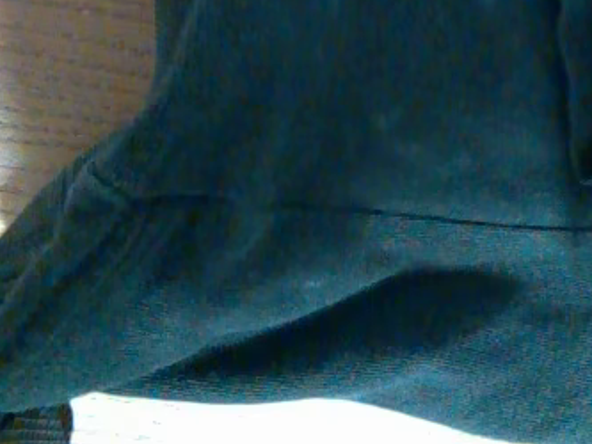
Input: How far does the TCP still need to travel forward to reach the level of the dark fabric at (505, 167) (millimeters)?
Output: 34 mm along the approach axis.
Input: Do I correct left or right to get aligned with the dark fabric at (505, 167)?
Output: My answer: right.
